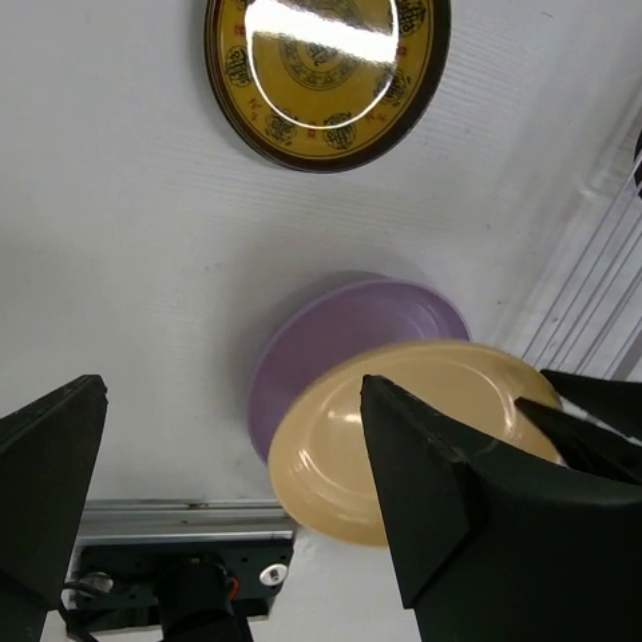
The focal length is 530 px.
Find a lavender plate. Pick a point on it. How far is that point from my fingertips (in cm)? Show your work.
Where the fingertips would meet: pixel (229, 385), depth ≈ 14.9 cm
Lavender plate: pixel (339, 348), depth ≈ 41.6 cm
Forward = object depth − fingertip depth = 41.6 − 14.9 = 26.7 cm
Right of the fingertips ≈ 7.7 cm
Down from the fingertips ≈ 0.0 cm
Total distance = √(forward² + right² + down²) = √(26.7² + 7.7² + 0.0²) = 27.8 cm
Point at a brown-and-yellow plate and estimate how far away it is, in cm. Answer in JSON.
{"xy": [327, 74], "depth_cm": 32.4}
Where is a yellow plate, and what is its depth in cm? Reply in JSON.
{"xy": [332, 455], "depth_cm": 38.1}
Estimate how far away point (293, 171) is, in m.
0.355
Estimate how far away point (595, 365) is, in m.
0.514
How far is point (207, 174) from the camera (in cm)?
34.1
